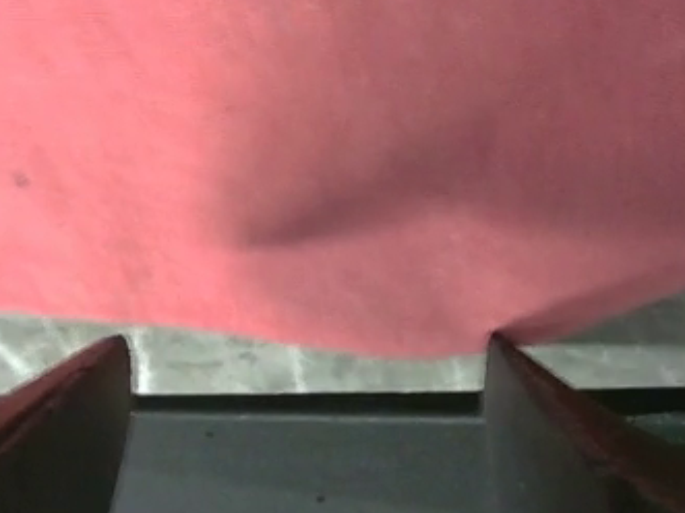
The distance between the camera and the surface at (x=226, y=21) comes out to 124 mm.
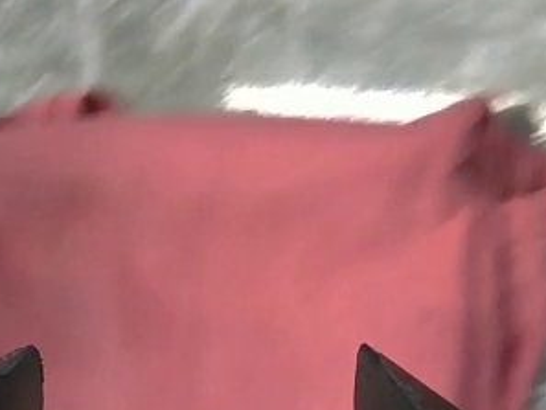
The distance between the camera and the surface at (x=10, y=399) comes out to 119 mm.
